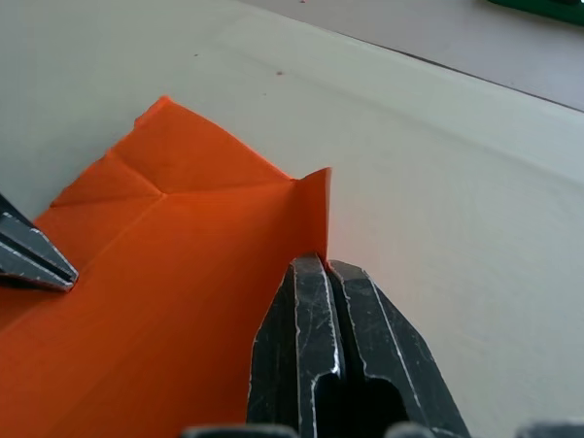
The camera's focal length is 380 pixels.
**Question:** From the camera, how far is the surface at (495, 285)? Answer in a sentence.
**Answer:** The depth is 115 mm.

**Question:** distance from camera to the surface at (567, 234)? Answer in a sentence.
**Answer:** I'd estimate 125 mm.

**Question:** Any idea how far the surface at (299, 20) is from the surface at (467, 329)? Tell me briefly.
**Answer:** Roughly 185 mm.

**Question:** Is the surface at (209, 147) nearer to the camera than the surface at (299, 20), or the other way round? Tell me briefly.
**Answer:** The surface at (209, 147), I think.

**Question:** How far away from the viewer does the surface at (356, 271) sit? Tell me briefly.
**Answer:** Estimated at 82 mm.

**Question:** What's the z-distance of the surface at (467, 329) from the camera? Tell me briefly.
**Answer:** Approximately 107 mm.

**Question:** How far is the surface at (121, 177) from me, looking through this camera? Tell me briefly.
**Answer:** Somewhere near 160 mm.

